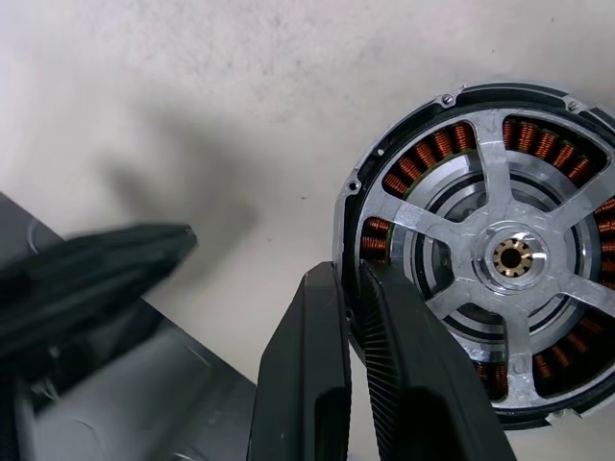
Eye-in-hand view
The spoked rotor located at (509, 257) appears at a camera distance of 8.7 cm.
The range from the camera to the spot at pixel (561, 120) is 8.6 cm.
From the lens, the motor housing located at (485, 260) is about 8.7 cm away.
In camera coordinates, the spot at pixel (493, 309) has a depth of 8.7 cm.
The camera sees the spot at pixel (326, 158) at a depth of 15.7 cm.
